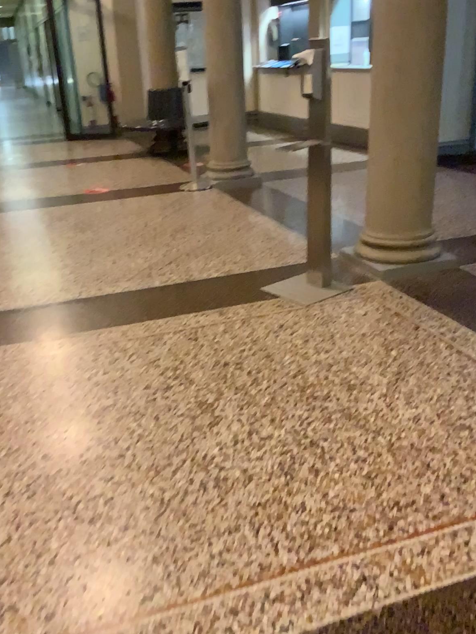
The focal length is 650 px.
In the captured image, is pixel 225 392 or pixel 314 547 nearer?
pixel 314 547

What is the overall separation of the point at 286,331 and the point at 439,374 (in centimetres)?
82

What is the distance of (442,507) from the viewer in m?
2.00

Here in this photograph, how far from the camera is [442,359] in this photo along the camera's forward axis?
2969 mm

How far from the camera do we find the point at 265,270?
4119mm

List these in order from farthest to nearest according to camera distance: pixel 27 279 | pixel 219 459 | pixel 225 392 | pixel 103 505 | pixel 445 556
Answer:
pixel 27 279 → pixel 225 392 → pixel 219 459 → pixel 103 505 → pixel 445 556

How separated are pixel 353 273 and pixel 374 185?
54 centimetres

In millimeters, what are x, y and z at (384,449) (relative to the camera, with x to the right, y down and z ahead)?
(517, 472, 2308)

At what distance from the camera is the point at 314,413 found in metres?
2.57

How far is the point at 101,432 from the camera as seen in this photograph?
2499mm

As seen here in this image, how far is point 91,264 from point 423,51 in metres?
2.47

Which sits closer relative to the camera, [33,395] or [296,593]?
[296,593]

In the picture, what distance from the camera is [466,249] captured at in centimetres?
429

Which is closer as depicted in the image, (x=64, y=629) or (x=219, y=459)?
(x=64, y=629)

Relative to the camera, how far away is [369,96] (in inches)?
148

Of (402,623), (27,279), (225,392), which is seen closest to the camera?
(402,623)

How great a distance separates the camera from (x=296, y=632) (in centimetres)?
159

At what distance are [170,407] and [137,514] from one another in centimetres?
67

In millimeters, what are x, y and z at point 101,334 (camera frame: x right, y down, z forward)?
(-728, 93, 3420)

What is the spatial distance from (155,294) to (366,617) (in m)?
2.55

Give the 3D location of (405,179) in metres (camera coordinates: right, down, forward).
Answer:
(0.98, -0.81, 3.83)

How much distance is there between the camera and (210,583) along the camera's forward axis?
174 centimetres

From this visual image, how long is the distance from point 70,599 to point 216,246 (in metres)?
3.23
